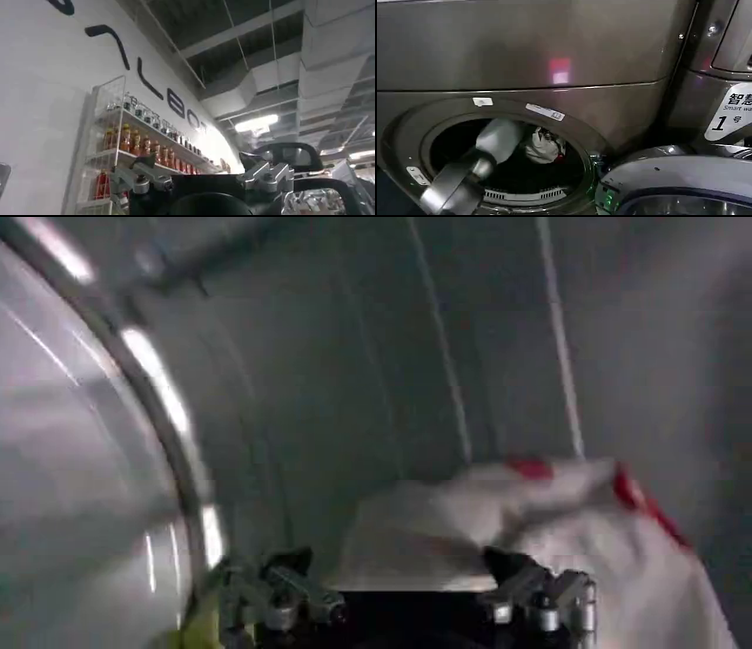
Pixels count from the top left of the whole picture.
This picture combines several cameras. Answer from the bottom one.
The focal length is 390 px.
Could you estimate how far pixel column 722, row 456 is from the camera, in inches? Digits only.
11
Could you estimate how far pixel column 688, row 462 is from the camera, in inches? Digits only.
11
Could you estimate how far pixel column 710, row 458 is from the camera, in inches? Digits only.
11
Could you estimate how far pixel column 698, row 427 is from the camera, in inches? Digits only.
11
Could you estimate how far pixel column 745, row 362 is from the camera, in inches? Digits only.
11
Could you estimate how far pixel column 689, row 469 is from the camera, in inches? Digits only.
11
